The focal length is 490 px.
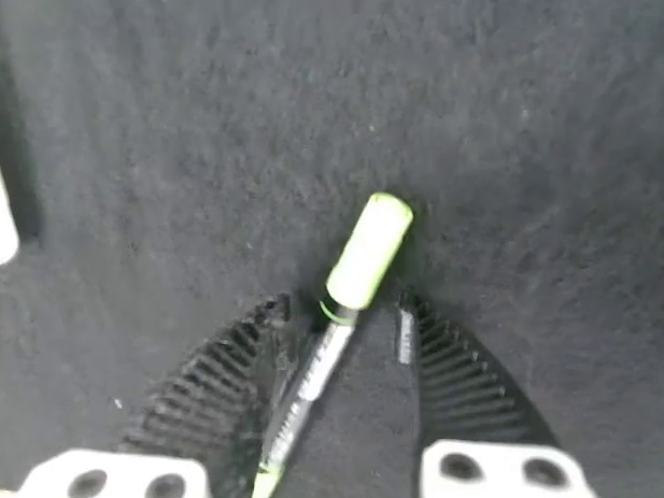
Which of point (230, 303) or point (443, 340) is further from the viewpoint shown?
point (230, 303)

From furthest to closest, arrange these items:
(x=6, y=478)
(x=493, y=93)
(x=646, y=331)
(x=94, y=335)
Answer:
(x=6, y=478) > (x=94, y=335) > (x=646, y=331) > (x=493, y=93)

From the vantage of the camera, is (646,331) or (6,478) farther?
(6,478)

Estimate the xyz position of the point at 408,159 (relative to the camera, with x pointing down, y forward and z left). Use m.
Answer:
(-0.018, 0.101, -0.016)

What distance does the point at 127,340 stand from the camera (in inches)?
5.68

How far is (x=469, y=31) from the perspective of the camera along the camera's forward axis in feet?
0.281

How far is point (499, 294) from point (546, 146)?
0.038m

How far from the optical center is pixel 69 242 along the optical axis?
126 mm

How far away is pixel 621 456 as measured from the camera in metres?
0.143

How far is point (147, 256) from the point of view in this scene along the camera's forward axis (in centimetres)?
12.5

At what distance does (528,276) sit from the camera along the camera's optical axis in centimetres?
11.4

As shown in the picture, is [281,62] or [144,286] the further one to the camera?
[144,286]

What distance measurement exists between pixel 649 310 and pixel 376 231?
6.7 centimetres

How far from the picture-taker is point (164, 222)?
0.118 meters

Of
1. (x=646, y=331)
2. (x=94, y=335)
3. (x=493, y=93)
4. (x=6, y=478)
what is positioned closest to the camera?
(x=493, y=93)

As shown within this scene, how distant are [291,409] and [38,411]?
99 millimetres

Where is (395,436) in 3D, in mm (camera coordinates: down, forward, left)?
(58, 153, -20)

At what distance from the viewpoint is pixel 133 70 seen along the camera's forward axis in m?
0.098

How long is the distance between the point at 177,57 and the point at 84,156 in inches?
1.36

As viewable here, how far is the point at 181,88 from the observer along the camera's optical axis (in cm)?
9.9

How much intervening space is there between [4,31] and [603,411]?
16.9 centimetres

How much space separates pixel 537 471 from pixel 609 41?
0.238ft

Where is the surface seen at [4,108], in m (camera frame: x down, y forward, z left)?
(-0.031, 0.107, 0.072)
